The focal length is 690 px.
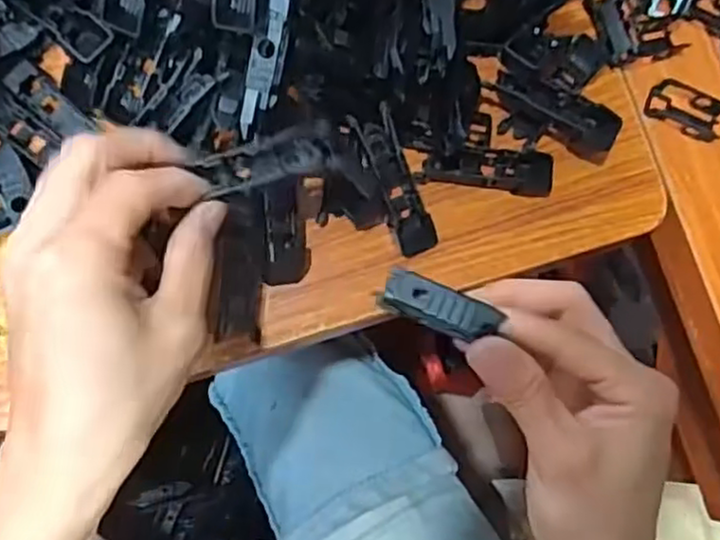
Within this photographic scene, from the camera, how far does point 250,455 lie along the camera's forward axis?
499mm

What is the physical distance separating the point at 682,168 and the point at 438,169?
0.432 feet

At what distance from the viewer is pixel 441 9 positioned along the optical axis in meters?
0.327

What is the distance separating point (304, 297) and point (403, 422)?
0.176 meters

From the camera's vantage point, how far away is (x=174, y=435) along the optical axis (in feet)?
2.349

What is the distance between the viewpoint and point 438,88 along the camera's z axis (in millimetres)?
341

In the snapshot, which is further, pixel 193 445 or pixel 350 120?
pixel 193 445

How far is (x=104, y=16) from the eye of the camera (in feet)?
1.037

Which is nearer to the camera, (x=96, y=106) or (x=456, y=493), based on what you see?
(x=96, y=106)

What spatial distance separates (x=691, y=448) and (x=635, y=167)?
0.197 metres

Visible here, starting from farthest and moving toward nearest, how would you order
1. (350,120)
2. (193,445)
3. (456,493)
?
1. (193,445)
2. (456,493)
3. (350,120)

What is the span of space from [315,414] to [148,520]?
35.2 centimetres

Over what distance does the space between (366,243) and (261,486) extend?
0.239 m

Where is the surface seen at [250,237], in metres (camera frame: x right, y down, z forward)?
(-0.049, -0.014, 0.315)

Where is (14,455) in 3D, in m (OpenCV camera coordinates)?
(-0.118, 0.064, 0.235)

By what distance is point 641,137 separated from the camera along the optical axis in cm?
36.6

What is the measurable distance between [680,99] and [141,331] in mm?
300

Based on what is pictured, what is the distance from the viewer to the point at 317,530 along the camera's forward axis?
1.456ft

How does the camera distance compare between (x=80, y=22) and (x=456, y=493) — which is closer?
(x=80, y=22)

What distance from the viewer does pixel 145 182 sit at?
9.63 inches

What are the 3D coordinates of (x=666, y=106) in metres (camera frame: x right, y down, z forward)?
(0.162, -0.085, 0.374)

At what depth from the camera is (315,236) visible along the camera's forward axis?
13.37 inches

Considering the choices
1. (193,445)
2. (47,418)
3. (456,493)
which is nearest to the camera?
(47,418)
